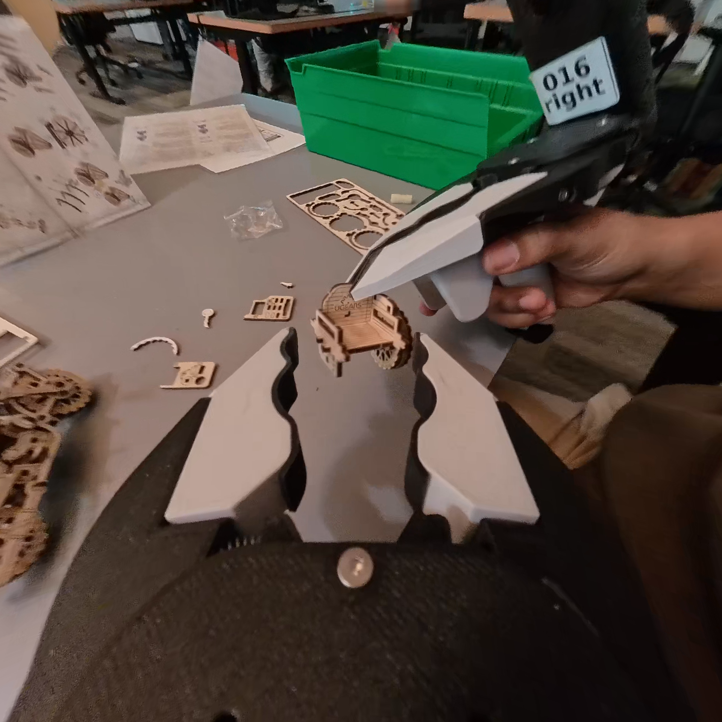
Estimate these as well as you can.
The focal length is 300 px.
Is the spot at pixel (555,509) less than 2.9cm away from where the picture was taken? No.
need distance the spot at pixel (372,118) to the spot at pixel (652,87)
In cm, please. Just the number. 30.5
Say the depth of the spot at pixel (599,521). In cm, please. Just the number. 6.1
